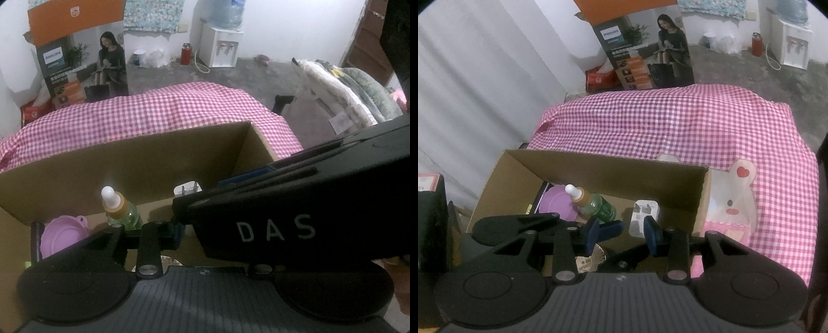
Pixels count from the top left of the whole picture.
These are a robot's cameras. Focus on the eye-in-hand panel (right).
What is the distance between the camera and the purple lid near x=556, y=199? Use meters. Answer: 0.303 m
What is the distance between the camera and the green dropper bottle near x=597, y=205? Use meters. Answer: 0.225 m
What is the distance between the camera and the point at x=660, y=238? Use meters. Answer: 0.094 m
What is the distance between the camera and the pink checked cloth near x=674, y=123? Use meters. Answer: 0.292 m
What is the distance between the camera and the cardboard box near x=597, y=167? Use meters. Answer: 0.215 m
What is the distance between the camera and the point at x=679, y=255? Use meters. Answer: 0.069 m
